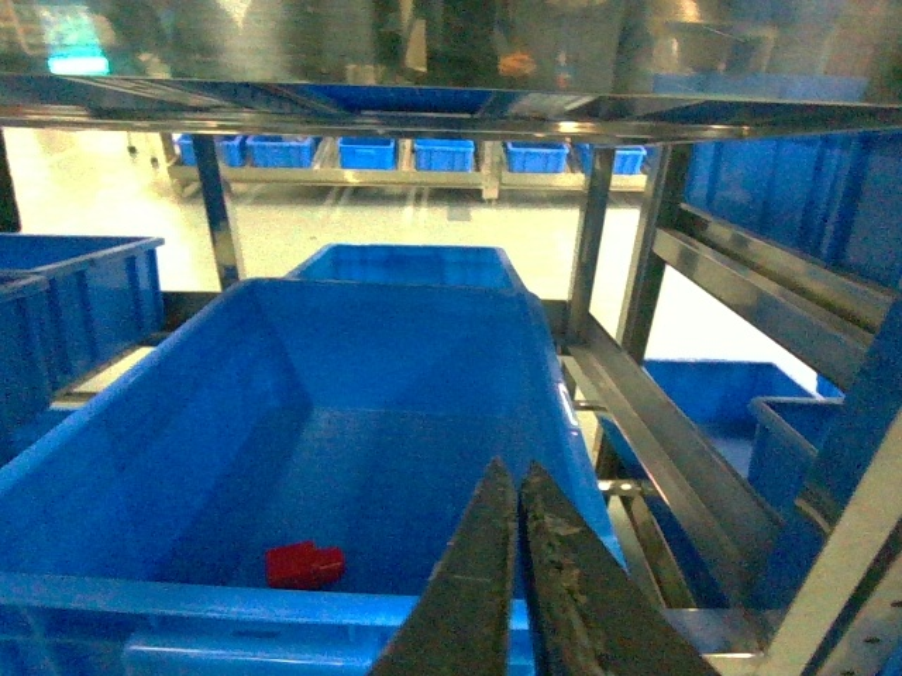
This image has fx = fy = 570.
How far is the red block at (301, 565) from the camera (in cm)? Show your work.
Actual span ~ 6.1 cm
Edge pixels: (265, 565), (344, 565)
Span in pixels = 344 - 265 = 79 px
Depth = focal length * actual span / span in pixels = 570 * 6.1 / 79 = 44.0 cm
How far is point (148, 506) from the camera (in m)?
0.418
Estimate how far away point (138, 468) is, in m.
0.406
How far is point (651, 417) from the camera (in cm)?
75.2
